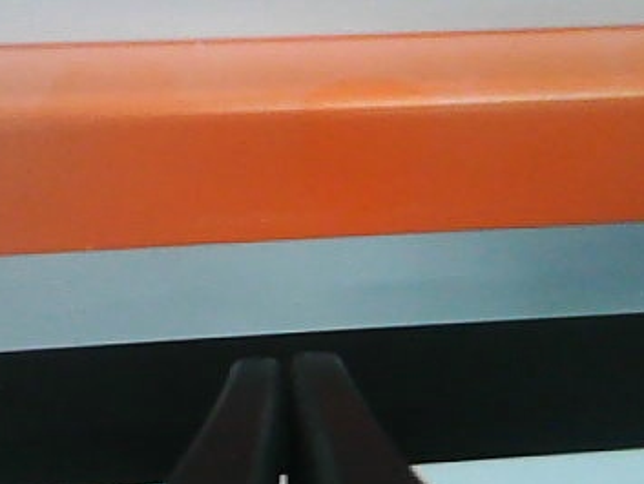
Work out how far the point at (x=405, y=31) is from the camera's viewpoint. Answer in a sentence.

From the viewpoint of this photo, the point at (x=405, y=31) is 14.9 centimetres away.

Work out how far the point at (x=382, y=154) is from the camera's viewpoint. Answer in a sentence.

From the viewpoint of this photo, the point at (x=382, y=154) is 13.3 centimetres away.

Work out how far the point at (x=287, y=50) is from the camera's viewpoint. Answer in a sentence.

From the viewpoint of this photo, the point at (x=287, y=50) is 14.3 centimetres away.

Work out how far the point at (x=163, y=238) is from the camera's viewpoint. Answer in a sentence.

From the viewpoint of this photo, the point at (x=163, y=238) is 13.7 centimetres away.

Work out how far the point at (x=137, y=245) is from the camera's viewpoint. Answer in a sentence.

From the viewpoint of this photo, the point at (x=137, y=245) is 13.8 centimetres away.

